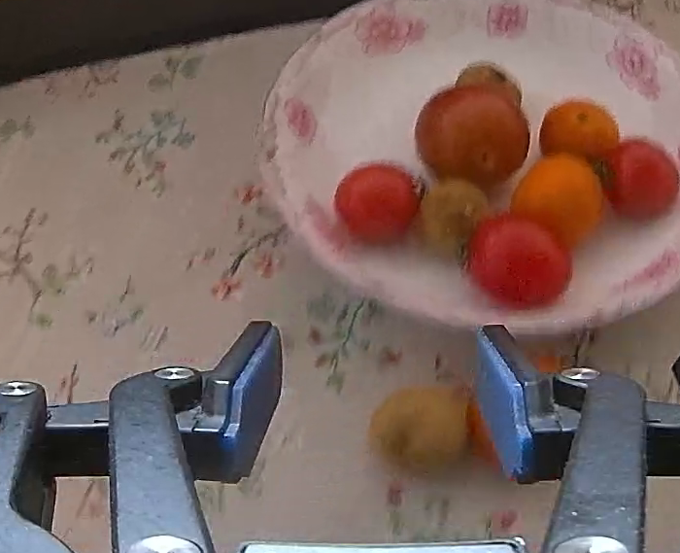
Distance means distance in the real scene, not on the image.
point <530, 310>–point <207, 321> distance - 0.111 m.
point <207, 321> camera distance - 0.254 m.
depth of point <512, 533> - 0.206 m.
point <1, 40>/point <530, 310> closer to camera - Point <530, 310>.
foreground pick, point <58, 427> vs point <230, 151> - Point <58, 427>.
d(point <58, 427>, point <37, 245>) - 0.202 m.
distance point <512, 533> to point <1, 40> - 0.308 m.
